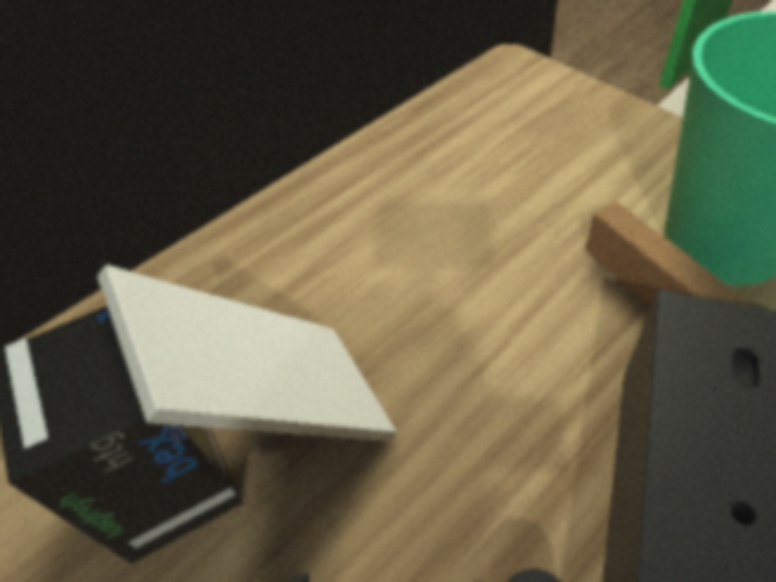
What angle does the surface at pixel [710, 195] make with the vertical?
8°
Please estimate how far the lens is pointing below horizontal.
50°
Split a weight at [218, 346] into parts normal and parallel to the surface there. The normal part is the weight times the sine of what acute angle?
38°
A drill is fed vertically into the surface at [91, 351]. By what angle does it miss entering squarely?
0°
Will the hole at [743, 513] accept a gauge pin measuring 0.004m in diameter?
Yes
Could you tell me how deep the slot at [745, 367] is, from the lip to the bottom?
0.005m
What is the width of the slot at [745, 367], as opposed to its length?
0.009m
